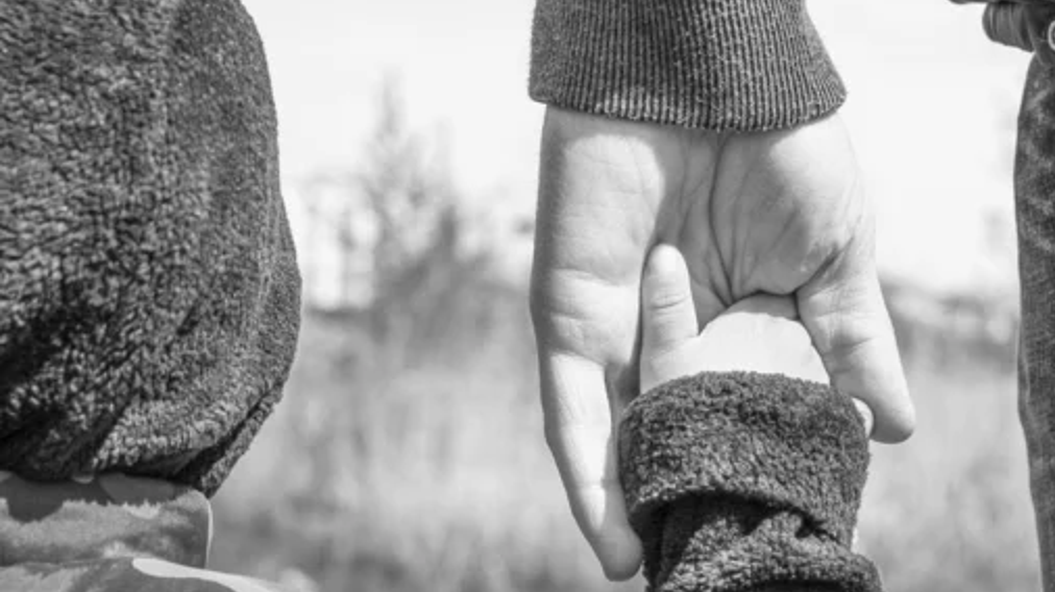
(1) The sweater cuff at <745, 449> — real length (centimetres)?
Solution: It's about 8.5 centimeters long.
